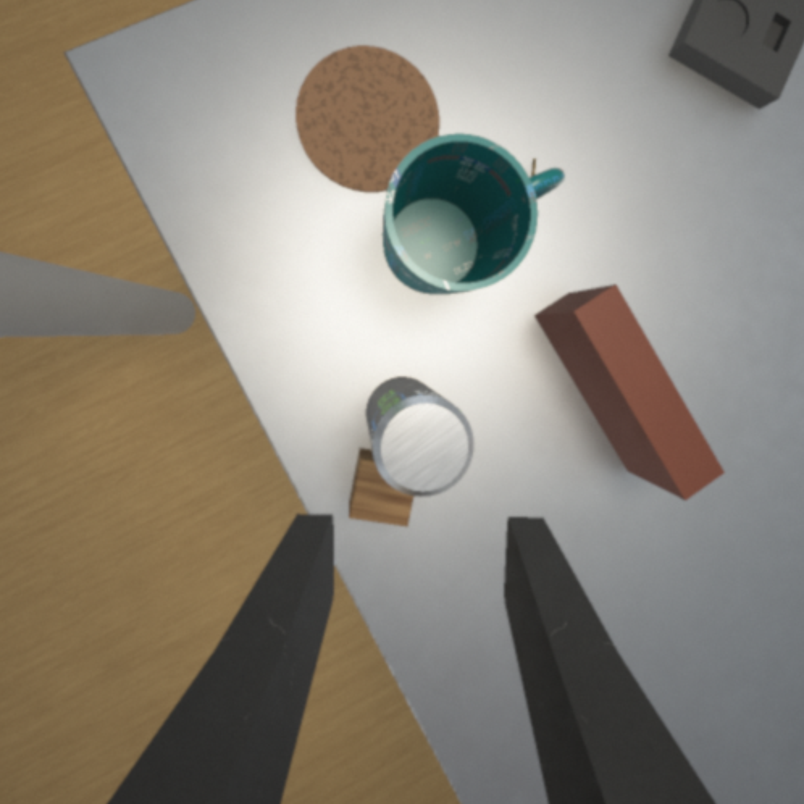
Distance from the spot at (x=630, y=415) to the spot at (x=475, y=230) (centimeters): 17.2cm
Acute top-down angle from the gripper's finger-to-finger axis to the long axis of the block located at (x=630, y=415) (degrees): 57°
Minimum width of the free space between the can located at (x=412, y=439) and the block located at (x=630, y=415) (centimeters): 9.8cm
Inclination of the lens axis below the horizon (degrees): 81°
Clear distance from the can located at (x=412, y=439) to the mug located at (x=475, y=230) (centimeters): 5.7cm
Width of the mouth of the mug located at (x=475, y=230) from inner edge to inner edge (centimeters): 7.7cm
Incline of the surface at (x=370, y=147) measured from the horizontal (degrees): 0°
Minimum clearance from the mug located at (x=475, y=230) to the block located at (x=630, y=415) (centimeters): 5.2cm
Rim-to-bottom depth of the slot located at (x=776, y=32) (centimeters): 0.9cm
